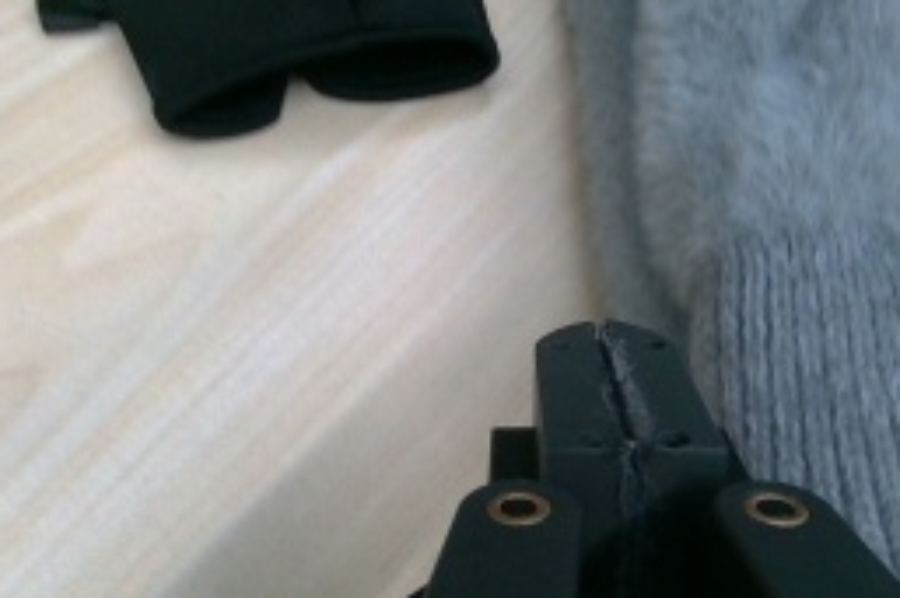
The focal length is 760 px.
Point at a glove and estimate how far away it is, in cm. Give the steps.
Position in the image: (250, 1)
Endpoints: (47, 27), (488, 27)
Span in the image = 488 − 47 = 441 px
Physical span ≈ 10.6 cm
Depth = focal length × physical span / span in the image = 760 × 10.6 / 441 = 18.3 cm
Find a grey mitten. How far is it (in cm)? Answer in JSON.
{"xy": [838, 225], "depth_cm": 15.3}
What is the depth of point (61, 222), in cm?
16.4
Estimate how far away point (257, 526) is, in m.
0.148
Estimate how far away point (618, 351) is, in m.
0.101
